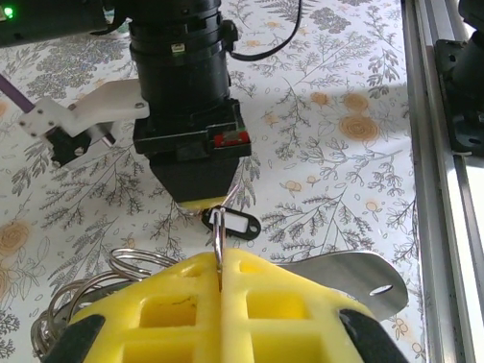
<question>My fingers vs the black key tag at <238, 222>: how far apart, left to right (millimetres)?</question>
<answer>17 millimetres right</answer>
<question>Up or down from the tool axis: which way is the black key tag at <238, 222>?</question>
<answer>down</answer>
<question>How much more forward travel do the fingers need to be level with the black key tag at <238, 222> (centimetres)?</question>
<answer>17.1 centimetres</answer>
